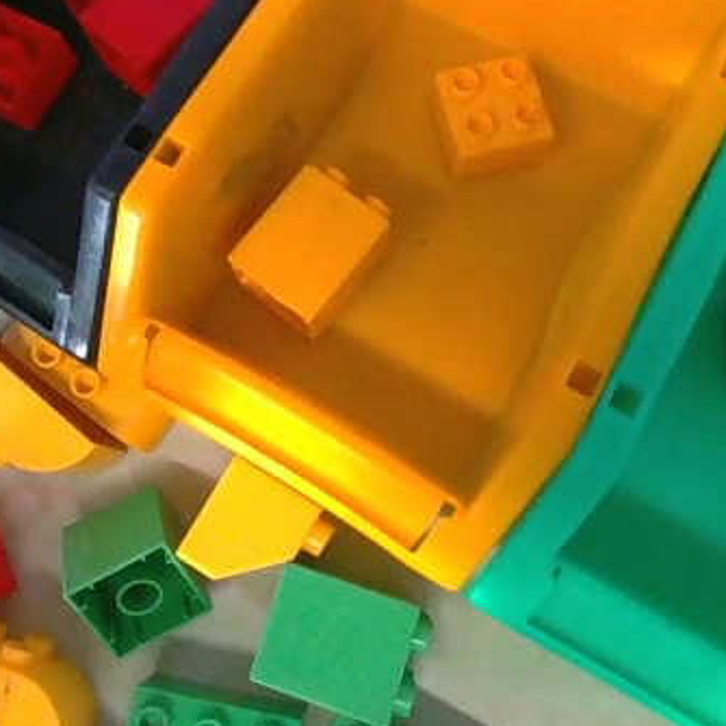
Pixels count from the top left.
A hand reaching in from which edge of the photo is more likely to knock the orange bin seen at (601, 31), left or right?
Answer: Right
Which vertical rule-of-thirds line is the orange bin seen at (601, 31) farther from: right or left?
Answer: Left
